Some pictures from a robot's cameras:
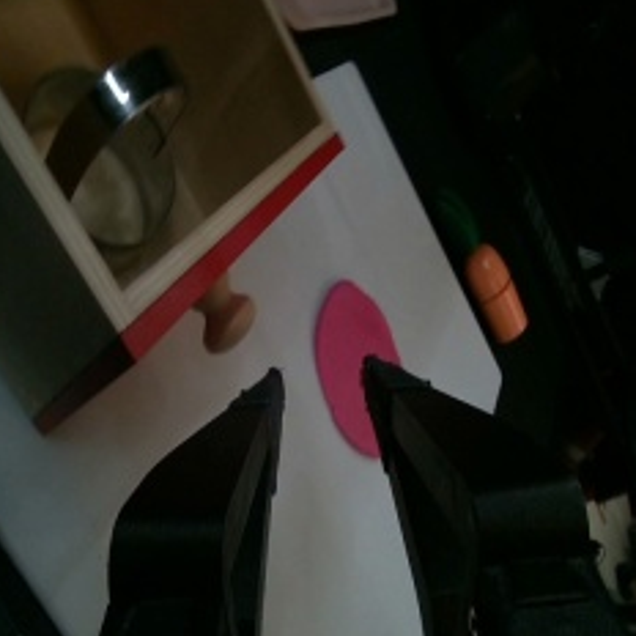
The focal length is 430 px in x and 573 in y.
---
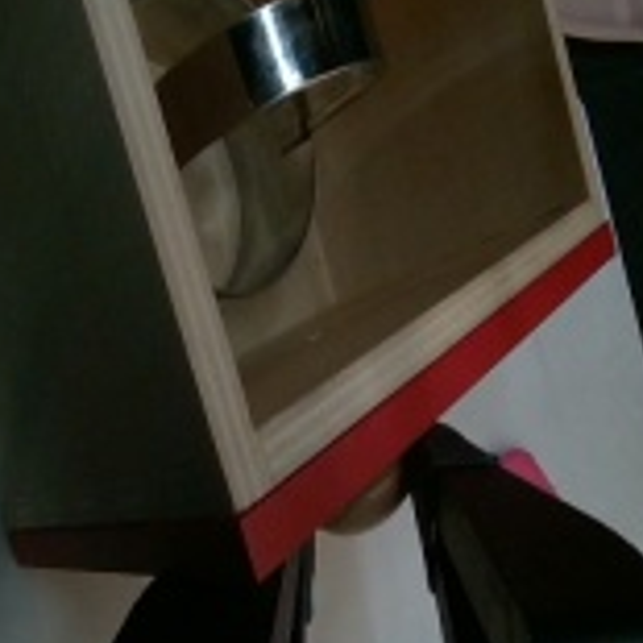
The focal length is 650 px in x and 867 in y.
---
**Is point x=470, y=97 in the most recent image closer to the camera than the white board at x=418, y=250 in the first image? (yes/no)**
yes

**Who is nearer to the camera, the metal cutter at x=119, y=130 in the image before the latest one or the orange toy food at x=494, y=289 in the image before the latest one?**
the metal cutter

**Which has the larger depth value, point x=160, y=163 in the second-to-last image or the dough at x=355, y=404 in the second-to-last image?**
the dough at x=355, y=404 in the second-to-last image

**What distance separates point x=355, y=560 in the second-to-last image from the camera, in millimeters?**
239mm

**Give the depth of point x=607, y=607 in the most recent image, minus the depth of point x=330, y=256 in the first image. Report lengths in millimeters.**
-214mm

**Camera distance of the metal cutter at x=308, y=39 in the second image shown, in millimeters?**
105mm

